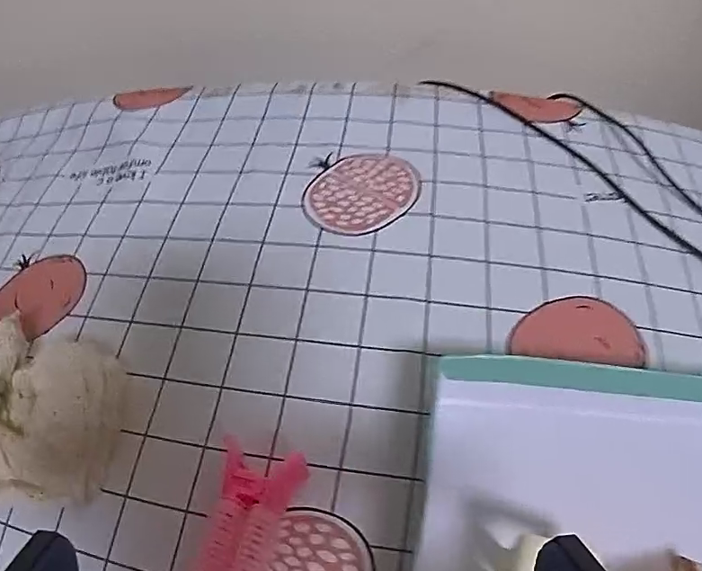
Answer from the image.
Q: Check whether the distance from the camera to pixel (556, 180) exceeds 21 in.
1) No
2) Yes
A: 1) No
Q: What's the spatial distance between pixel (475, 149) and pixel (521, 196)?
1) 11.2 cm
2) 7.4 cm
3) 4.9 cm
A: 3) 4.9 cm
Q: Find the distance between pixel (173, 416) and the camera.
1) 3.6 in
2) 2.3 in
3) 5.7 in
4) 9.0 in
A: 4) 9.0 in
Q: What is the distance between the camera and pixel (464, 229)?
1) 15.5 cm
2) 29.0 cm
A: 2) 29.0 cm
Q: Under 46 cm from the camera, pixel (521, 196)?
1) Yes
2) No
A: 1) Yes
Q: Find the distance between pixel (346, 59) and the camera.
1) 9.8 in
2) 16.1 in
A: 2) 16.1 in
